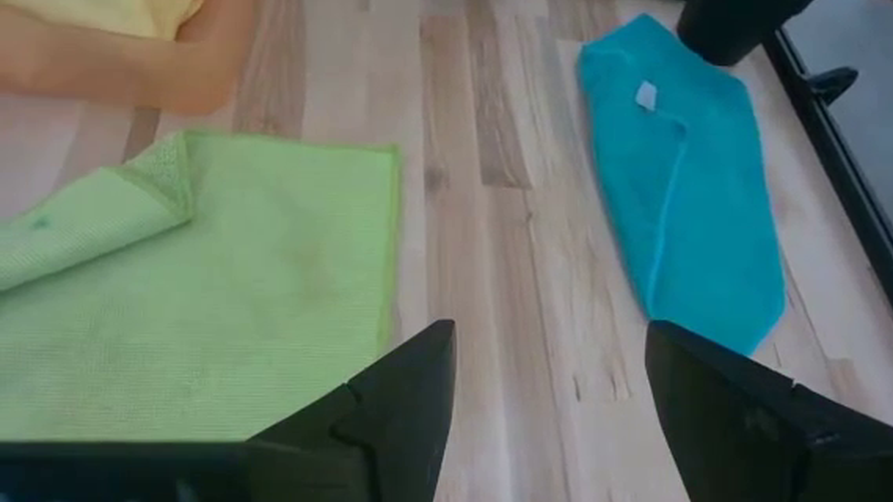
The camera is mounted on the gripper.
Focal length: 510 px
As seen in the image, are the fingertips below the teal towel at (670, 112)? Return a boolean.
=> True.
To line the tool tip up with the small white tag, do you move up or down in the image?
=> Up, in its own frame.
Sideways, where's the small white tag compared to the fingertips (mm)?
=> Should be 114mm right.
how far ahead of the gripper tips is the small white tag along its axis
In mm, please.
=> The small white tag is 377mm ahead.
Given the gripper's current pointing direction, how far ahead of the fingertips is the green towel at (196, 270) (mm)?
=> Around 179mm to go.
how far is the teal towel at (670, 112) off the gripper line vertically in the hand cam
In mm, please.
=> Just 11mm up.
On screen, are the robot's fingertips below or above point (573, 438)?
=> In the picture, the robot's fingertips are above point (573, 438).
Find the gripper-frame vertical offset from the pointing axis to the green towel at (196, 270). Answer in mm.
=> Shift 60mm down.
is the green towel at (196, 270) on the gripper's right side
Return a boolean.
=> false
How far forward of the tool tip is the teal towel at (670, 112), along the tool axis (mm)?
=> Estimated 391mm.
